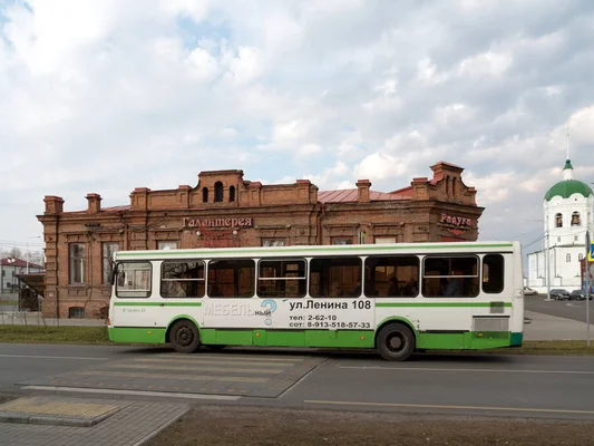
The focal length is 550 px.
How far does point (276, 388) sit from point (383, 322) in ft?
15.5

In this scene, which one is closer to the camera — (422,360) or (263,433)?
(263,433)

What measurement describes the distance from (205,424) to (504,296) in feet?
28.3

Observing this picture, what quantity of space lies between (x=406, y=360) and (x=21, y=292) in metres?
35.1

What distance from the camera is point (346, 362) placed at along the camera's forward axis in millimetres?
13486

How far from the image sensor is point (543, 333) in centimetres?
2190

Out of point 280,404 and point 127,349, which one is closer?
point 280,404

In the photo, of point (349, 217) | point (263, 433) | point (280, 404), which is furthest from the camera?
point (349, 217)

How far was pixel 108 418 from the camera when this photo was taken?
24.6ft

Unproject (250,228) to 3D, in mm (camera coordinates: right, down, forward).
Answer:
(-2409, 261, 28341)

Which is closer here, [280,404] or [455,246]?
[280,404]

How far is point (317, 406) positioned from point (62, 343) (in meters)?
13.1

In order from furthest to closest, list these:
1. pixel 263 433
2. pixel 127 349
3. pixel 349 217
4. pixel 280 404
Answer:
pixel 349 217, pixel 127 349, pixel 280 404, pixel 263 433

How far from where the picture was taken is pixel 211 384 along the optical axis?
33.8 ft

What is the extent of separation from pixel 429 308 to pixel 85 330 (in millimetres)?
14639

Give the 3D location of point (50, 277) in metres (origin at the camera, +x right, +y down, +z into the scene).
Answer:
(-14.09, 3.09, 31.54)

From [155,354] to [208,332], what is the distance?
1.72 meters

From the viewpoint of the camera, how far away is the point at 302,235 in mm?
27468

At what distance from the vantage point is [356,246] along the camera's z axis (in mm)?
14250

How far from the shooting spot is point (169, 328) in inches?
610

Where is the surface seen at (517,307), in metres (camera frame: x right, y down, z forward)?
(5.27, 2.01, 13.10)

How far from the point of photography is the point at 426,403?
8747 millimetres

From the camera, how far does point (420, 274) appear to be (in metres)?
13.7
